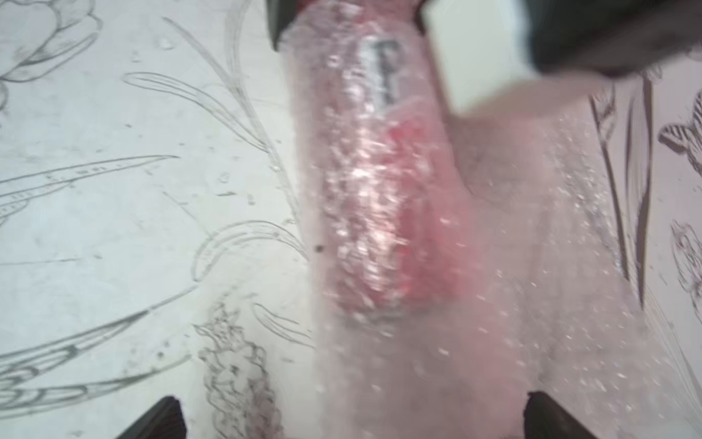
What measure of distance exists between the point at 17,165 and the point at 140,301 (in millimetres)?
67

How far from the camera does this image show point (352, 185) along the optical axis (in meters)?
0.126

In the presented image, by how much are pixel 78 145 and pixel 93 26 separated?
5.1 cm

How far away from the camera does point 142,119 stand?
15.1 cm

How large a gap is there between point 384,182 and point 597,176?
196 mm

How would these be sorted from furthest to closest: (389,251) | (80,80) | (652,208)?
(652,208)
(80,80)
(389,251)

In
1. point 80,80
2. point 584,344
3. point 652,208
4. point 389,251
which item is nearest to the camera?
point 389,251

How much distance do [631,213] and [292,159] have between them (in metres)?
0.239

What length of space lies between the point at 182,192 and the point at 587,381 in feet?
0.785

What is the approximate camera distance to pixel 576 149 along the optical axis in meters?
0.238

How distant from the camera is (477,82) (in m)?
0.069

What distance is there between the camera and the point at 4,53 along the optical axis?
0.457 ft

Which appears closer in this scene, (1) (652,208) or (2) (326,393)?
(2) (326,393)

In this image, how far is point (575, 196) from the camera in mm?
229

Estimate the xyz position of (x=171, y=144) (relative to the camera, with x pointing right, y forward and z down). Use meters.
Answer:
(-0.079, 0.153, -0.031)

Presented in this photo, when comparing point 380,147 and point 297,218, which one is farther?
point 297,218

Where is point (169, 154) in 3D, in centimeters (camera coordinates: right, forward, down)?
(-7.9, 15.2, -2.6)

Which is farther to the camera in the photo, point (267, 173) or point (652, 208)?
point (652, 208)

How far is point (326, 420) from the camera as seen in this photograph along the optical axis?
0.153 metres

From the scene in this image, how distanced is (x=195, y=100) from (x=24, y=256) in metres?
0.086

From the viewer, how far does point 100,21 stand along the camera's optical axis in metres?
0.153

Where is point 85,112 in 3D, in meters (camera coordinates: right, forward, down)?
(-0.110, 0.145, -0.041)

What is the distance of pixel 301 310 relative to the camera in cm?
15.8
